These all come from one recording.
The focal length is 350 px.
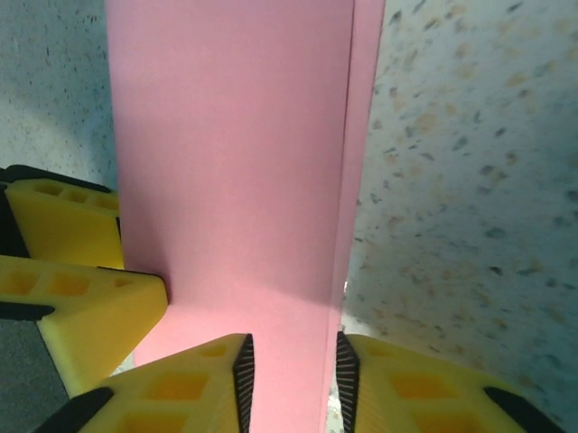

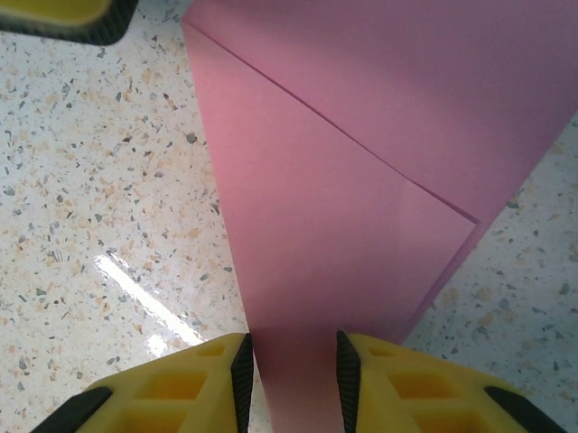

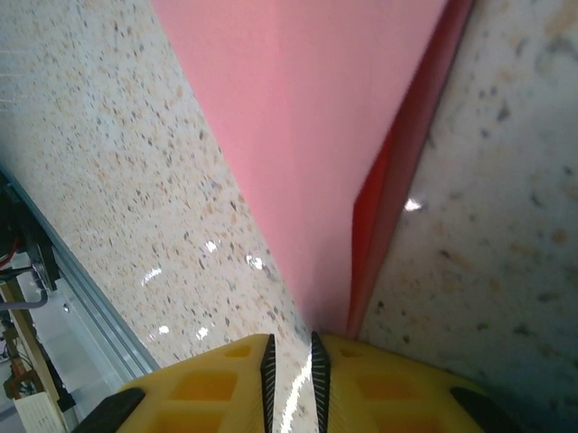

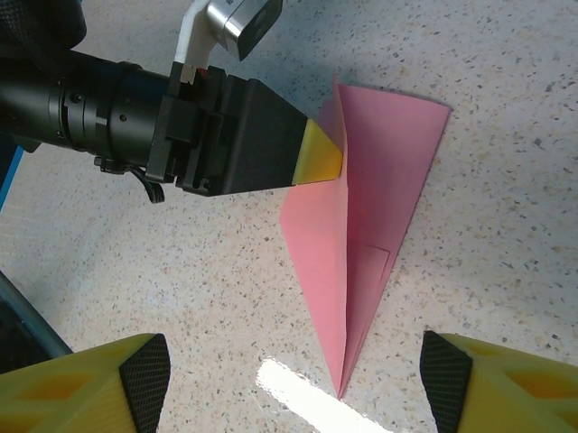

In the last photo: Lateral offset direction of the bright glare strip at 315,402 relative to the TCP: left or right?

right

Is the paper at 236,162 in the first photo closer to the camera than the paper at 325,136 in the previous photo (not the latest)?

nope

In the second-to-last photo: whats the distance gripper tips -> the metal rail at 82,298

29.1 cm

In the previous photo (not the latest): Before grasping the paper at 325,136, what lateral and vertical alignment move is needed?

right: 0.6 cm / up: 5.6 cm

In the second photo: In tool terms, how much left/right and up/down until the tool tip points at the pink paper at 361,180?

right: 1.9 cm / up: 3.7 cm

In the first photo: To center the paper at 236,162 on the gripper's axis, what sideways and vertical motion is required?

left: 1.7 cm / up: 4.1 cm

